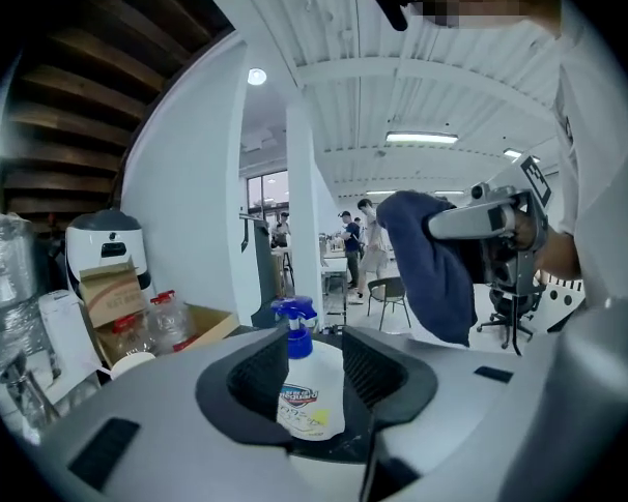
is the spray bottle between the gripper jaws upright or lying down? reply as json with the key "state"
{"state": "upright"}
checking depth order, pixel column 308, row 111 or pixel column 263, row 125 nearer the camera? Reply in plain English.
The nearer one is pixel column 308, row 111.
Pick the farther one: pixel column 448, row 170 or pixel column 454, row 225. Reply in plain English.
Pixel column 448, row 170 is farther.
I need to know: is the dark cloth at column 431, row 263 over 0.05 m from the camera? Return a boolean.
True
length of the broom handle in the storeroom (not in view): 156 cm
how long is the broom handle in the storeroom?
the broom handle in the storeroom is 156 cm long.
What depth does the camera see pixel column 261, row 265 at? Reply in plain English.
Looks like 1.32 m.
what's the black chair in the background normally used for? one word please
sitting
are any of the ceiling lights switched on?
yes, they're on
